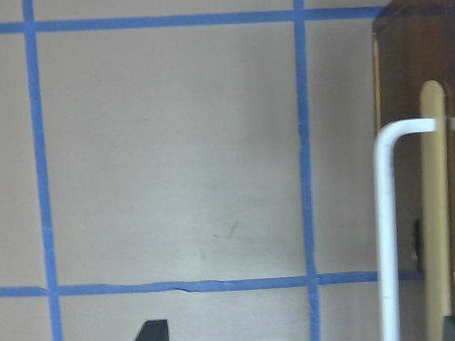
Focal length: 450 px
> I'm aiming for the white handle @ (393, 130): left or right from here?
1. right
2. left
1.
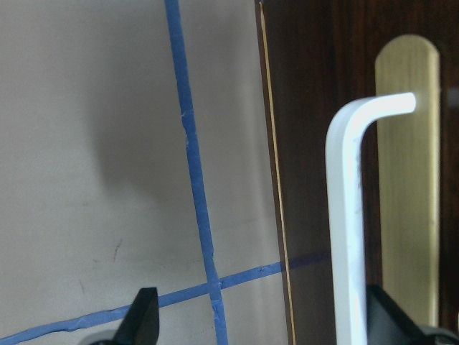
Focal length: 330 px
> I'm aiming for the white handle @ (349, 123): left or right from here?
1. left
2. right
2.
